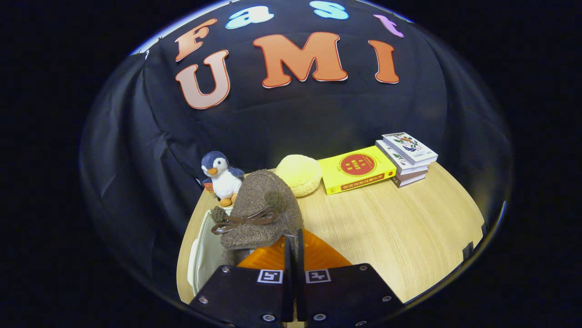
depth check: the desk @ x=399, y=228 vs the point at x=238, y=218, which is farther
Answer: the desk @ x=399, y=228
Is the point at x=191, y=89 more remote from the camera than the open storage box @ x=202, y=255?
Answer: yes
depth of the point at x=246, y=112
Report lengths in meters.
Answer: 0.607 meters
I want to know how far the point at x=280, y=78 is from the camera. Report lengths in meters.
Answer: 0.506 meters
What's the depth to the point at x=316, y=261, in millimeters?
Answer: 83 millimeters
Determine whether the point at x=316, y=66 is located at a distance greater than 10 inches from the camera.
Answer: yes
